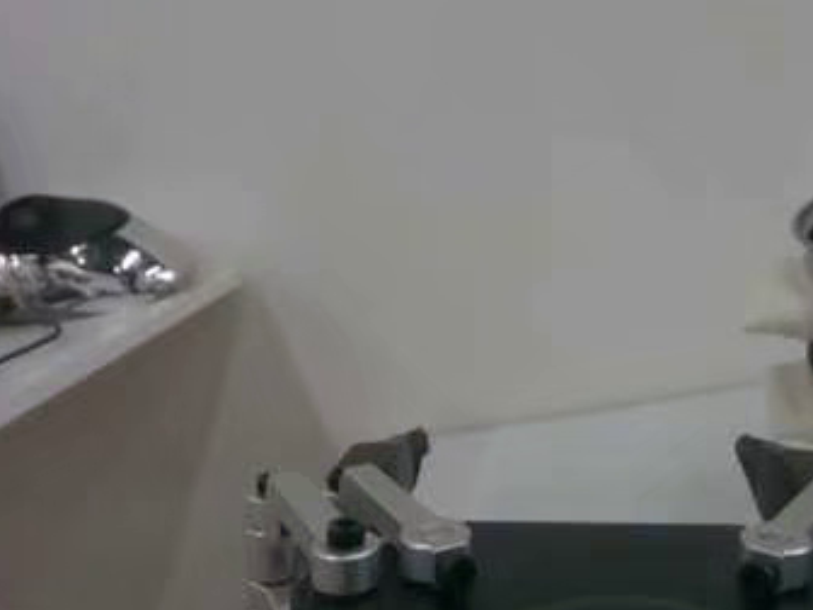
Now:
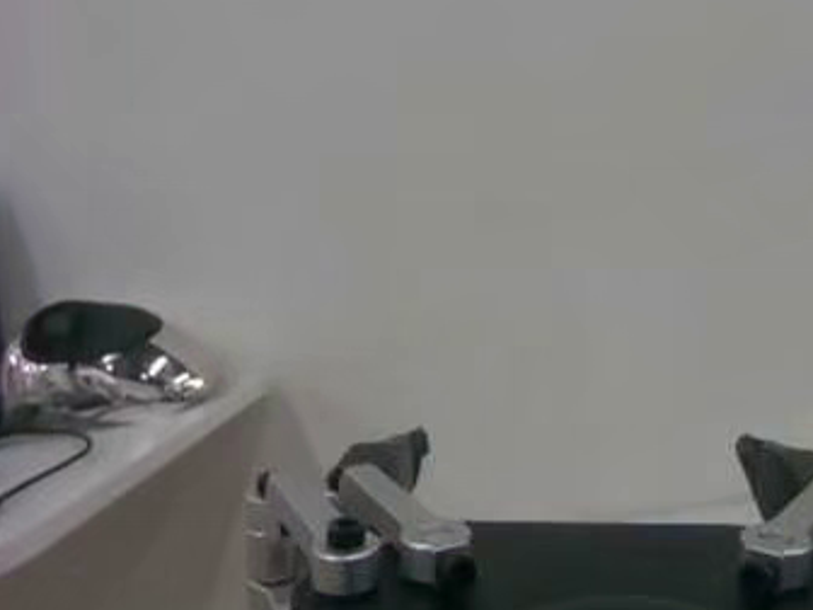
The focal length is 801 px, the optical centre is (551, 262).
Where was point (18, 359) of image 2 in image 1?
out of view
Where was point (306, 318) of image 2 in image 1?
[276, 214]
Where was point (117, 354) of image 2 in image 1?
[85, 247]
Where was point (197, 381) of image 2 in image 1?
[168, 273]
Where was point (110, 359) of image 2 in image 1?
[78, 252]
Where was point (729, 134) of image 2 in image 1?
[700, 24]
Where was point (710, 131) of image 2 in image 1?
[680, 22]
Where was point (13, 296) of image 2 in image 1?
out of view
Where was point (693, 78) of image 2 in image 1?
out of view
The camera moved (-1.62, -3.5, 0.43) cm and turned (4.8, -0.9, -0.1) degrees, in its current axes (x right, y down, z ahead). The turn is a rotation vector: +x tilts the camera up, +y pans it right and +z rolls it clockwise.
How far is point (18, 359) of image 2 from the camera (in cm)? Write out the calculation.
Match in image 1: out of view, so can't triangulate
Estimated depth: about 67.4 cm
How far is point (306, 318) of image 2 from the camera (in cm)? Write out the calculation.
Match in image 1: (276, 214)
Lens distortion: small
Corrected for the turn = (276, 214) rotated by (-4.8, 0.9, 0.1) degrees = (290, 281)
Disparity in y = 281 - 318 = -37 px
Pixels from centre = 281 - 262 = 19 px
Depth = (focal length * move down - pixels from centre * move ahead) / disparity = (801 * (-3.5) - 19 * 0.43) / (-37) = (-2803.5 - 8.17) / (-37) = -2811.67 / (-37) = 76.0 cm
